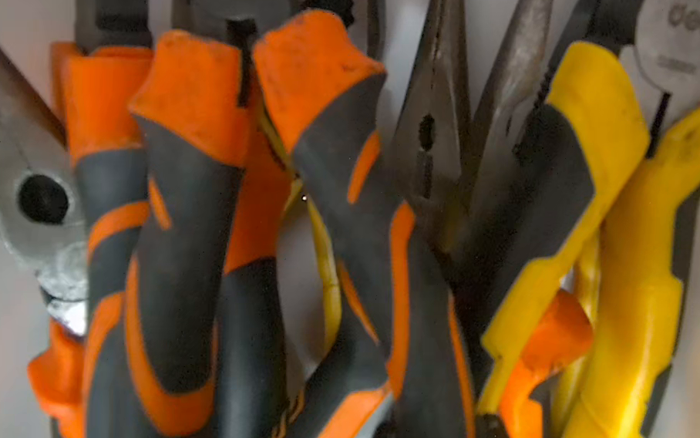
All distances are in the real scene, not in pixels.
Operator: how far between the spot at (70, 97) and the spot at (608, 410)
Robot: About 12.0 centimeters
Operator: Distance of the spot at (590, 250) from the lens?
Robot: About 10.5 centimeters
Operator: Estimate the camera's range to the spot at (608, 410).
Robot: About 10.8 centimeters
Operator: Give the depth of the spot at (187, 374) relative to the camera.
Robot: About 8.5 centimeters
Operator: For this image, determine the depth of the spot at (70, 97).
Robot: About 10.1 centimeters
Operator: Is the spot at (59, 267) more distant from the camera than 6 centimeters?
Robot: Yes
